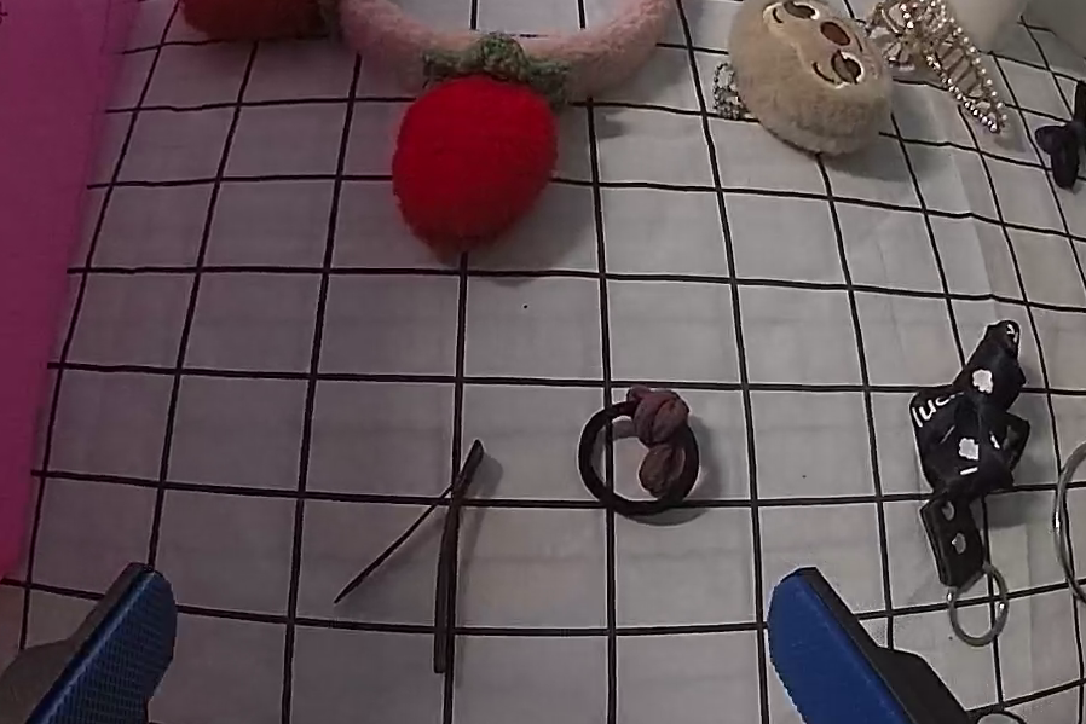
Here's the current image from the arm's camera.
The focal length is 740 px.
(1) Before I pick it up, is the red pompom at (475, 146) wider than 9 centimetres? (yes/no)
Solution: no
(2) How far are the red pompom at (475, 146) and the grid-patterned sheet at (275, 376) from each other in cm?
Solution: 9.8 centimetres
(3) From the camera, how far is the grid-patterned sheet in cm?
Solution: 23.7 centimetres
